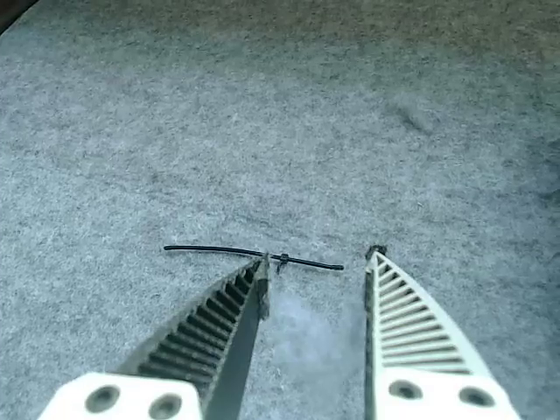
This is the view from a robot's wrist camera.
[INFO] camera range to point (279, 17) (meters): 0.354
[INFO] larger camera distance point (59, 259) or point (366, 44): point (366, 44)
[INFO] point (199, 246) depth estimate (meters): 0.242
[INFO] point (537, 175) camera range (meters): 0.238
[INFO] point (472, 126) camera distance (meters): 0.263
